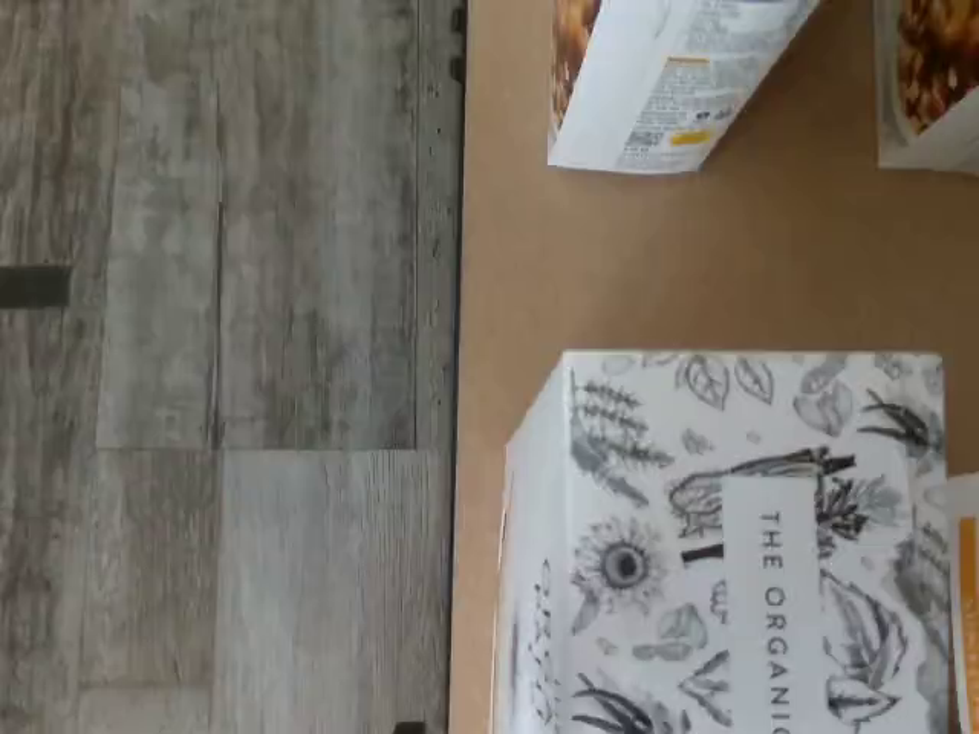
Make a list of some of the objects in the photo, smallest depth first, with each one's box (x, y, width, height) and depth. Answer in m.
1. white box with botanical drawings: [493, 352, 457, 382]; 0.146 m
2. orange and white box: [548, 0, 270, 174]; 0.279 m

